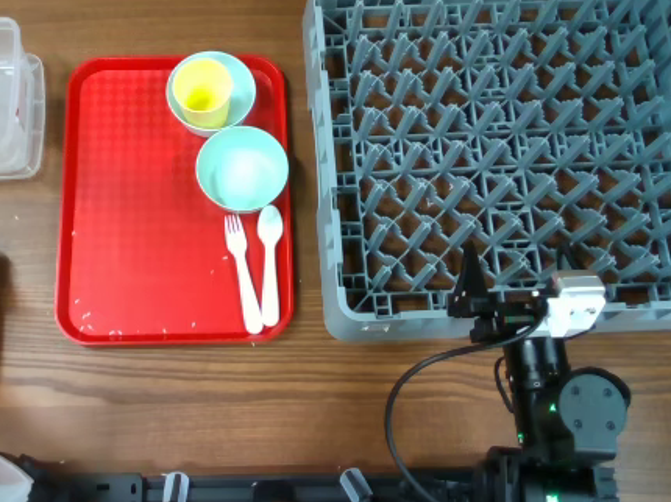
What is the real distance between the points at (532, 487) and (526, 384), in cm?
9.3
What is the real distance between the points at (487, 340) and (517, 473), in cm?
13.6
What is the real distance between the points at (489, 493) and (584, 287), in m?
0.225
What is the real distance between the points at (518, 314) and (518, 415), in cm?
9.6
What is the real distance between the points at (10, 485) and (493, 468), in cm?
46.3
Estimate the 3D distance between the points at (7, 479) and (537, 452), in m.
0.478
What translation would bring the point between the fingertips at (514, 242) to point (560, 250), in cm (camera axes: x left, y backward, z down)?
-4.8, 0.1, 0.8
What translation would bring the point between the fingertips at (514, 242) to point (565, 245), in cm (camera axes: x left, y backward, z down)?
-4.9, 1.1, 0.3
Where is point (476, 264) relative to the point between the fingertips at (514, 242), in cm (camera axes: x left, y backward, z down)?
4.9, 3.1, 2.2
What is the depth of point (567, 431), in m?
0.595
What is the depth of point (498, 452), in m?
0.711
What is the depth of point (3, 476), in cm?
65.0
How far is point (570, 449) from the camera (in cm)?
58.6
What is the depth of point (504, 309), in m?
0.680
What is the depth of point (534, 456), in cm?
64.0
